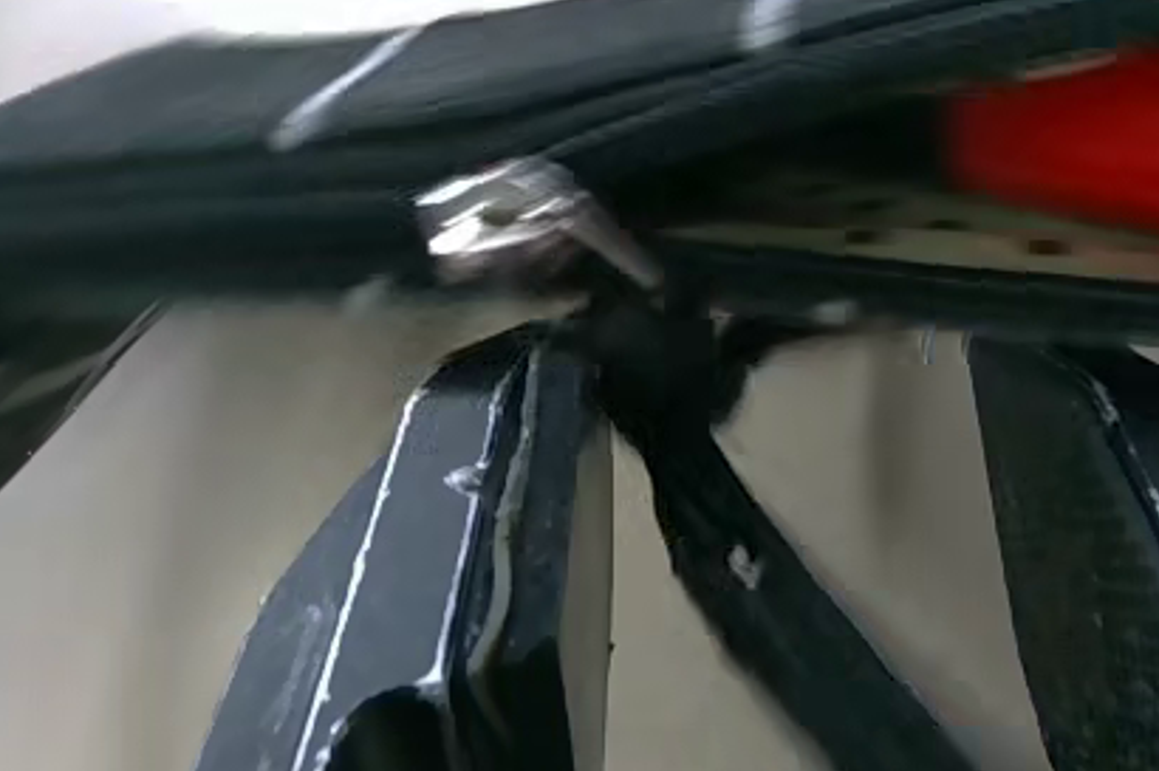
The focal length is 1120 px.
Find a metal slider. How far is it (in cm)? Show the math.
Position in the image: (504, 221)
Edges: (419, 216), (619, 227)
Size in the image = √((619 − 419)² + (227 − 216)²) = 200 px
Physical size ≈ 1.5 cm
Distance = focal length × physical size ÷ size in the image = 1120 × 1.5 ÷ 200 = 8.4 cm
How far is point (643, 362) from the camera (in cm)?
8.5
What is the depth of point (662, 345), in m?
0.085
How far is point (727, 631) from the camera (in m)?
0.084
